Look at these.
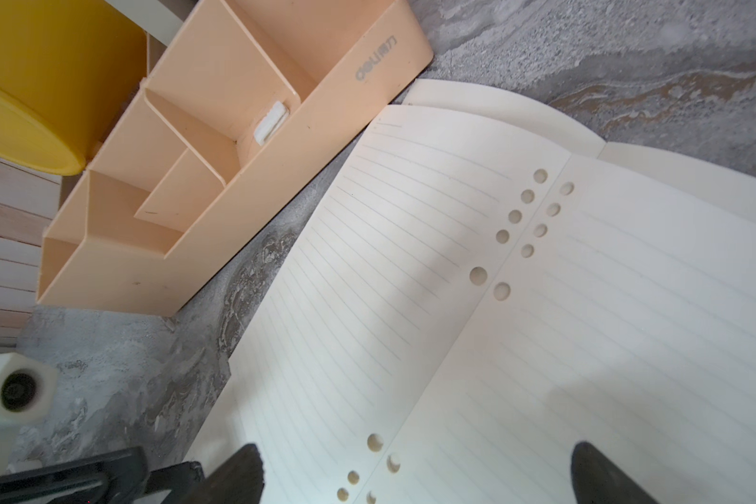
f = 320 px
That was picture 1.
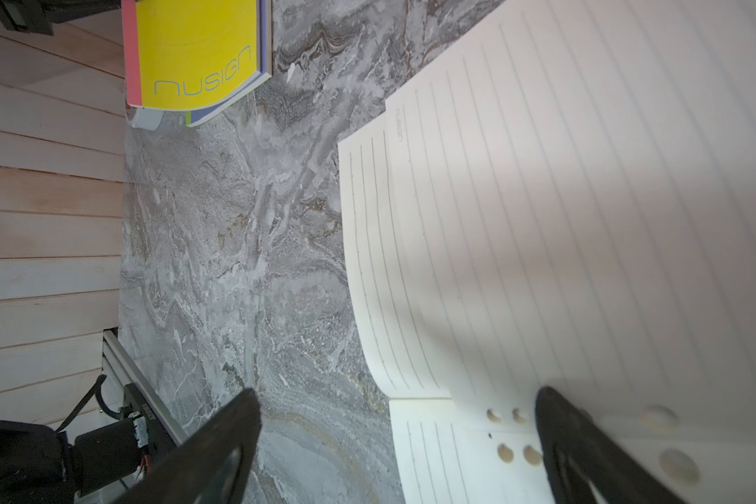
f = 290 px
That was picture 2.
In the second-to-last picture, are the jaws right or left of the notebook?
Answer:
left
